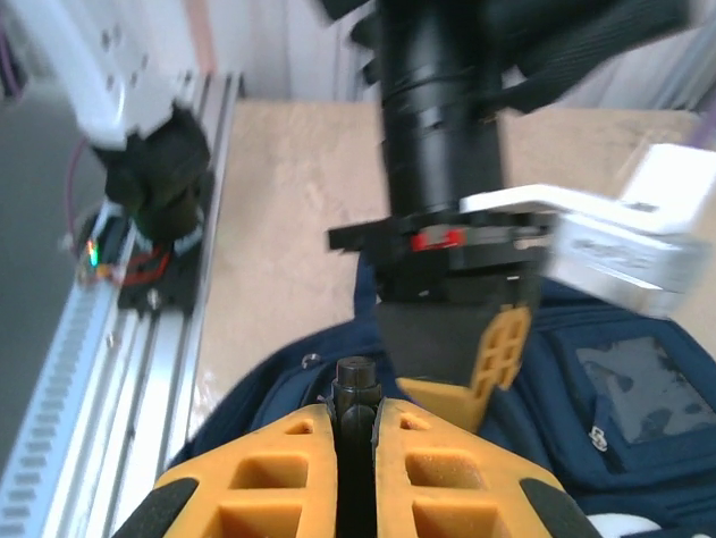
1. In this image, which is closer: the spot at [455, 455] or the spot at [70, 333]?
a: the spot at [455, 455] b: the spot at [70, 333]
a
2. How far away does the spot at [691, 470] sit from the point where this was shot?
a: 0.55 meters b: 0.29 meters
b
3. If I drew a straight line from the spot at [691, 470] to the spot at [455, 455], how long would it be?
a: 0.67 meters b: 0.32 meters
b
4. Work out how far the spot at [49, 471] is from the camera's viewpoint.
a: 0.35 meters b: 0.52 meters c: 0.78 meters d: 1.18 meters
a
5. How far back from the lens is the spot at [392, 269]?
a: 0.18 meters b: 0.26 meters
a
6. Would you say the spot at [536, 33] lies more than 0.22 meters from where the camera is?
a: Yes b: No
b
